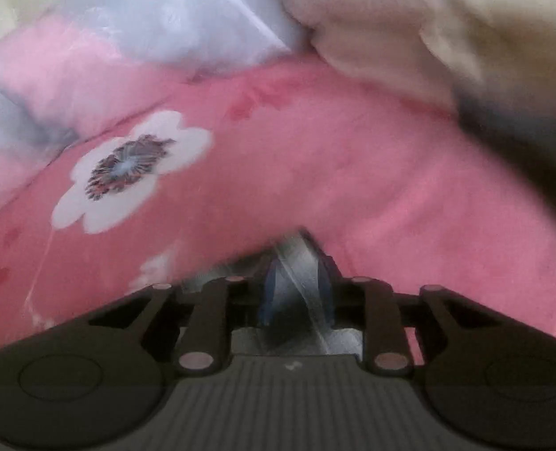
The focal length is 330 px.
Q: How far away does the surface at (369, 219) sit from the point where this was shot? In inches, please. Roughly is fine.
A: 7 inches.
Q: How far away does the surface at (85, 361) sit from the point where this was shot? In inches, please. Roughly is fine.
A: 2 inches.
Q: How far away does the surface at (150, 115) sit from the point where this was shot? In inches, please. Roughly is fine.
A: 18 inches.
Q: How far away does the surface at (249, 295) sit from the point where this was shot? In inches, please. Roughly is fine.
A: 4 inches.
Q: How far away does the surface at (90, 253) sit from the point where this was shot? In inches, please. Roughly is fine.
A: 10 inches.
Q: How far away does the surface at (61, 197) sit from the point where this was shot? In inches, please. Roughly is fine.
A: 15 inches.
